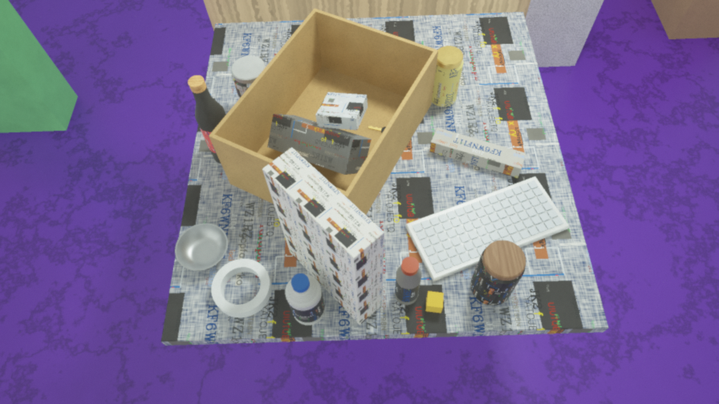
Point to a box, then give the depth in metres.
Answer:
(328, 234), 0.737 metres

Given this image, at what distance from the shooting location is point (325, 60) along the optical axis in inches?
50.51

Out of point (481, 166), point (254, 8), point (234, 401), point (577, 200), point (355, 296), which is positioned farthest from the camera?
point (577, 200)

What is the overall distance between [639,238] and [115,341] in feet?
6.421

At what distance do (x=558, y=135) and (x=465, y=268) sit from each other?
4.759 feet

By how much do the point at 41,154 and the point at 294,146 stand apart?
1747 millimetres

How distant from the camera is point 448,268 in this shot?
1009mm

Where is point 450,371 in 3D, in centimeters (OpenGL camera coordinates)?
(30.6, -57.0, -175.7)

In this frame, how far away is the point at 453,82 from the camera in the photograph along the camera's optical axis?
116.2 cm

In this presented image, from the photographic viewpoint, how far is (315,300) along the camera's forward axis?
0.896 metres

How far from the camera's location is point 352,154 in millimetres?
999

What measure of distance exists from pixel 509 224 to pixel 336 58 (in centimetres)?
56.8

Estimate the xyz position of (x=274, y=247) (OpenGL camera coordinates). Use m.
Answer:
(-0.171, -0.092, -1.058)

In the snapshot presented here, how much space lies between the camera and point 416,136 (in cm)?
119.1

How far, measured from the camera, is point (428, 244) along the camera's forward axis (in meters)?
1.034

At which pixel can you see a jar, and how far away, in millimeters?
(497, 272), 874 millimeters

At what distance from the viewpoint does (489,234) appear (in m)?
1.041

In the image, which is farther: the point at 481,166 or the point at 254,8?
the point at 254,8

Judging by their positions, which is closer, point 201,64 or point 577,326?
point 577,326
